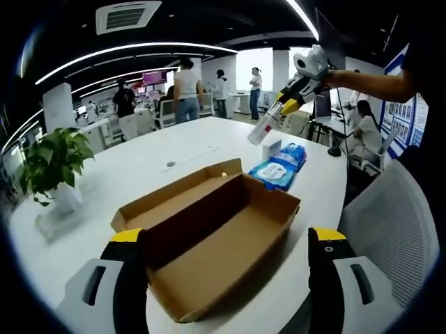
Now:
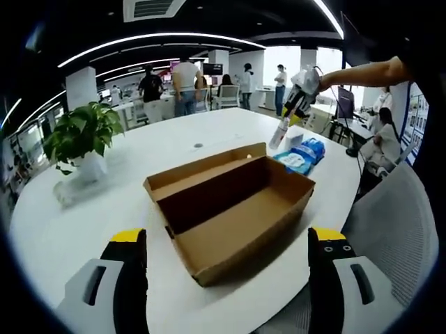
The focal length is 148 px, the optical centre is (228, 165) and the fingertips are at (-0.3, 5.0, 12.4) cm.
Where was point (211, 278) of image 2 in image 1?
[200, 315]
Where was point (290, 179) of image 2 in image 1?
[272, 197]
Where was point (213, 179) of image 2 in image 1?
[188, 207]
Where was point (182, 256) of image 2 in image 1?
[163, 304]
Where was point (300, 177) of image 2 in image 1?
[283, 194]
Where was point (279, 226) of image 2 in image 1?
[269, 250]
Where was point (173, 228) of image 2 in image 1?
[150, 267]
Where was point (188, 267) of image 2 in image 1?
[171, 315]
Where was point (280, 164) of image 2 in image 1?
[259, 182]
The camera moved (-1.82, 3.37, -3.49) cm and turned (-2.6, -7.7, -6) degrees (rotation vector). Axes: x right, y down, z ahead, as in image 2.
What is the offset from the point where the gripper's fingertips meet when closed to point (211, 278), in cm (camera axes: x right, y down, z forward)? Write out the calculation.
Match in image 1: (200, 315)
Lens distortion: too large to triangulate
Depth ≈ 17.6 cm
Right of the camera ≈ -2.6 cm
Down from the camera ≈ 17.3 cm
Offset = (right, down, depth) − fingertips = (-2.6, 17.3, 17.6) − (-0.3, 5.0, 12.4) = (-2.3, 12.3, 5.2) cm
Between the fingers? no
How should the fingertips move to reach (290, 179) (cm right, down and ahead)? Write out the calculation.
Match in image 1: (272, 197)
Lens distortion: small
Corrected for the turn = (272, 197) rotated by (2.6, 7.7, 6) degrees = (291, 197)
Parallax in y = 197 − 179 = 18 px
Pixels from centre = 197 − 165 = 32 px
Depth = (focal length × move down − pixels from centre × move ahead) ÷ parallax = (148 × 3.37 − 32 × (-3.49)) ÷ 18 = (498.76 − (-111.68)) ÷ 18 = 610.44 ÷ 18 = 33.9 cm
Right of the camera ≈ 15.2 cm
Down from the camera ≈ 3.5 cm
Offset = (right, down, depth) − fingertips = (15.2, 3.5, 33.9) − (-0.3, 5.0, 12.4) = (15.5, -1.5, 21.5) cm
Between the fingers? no
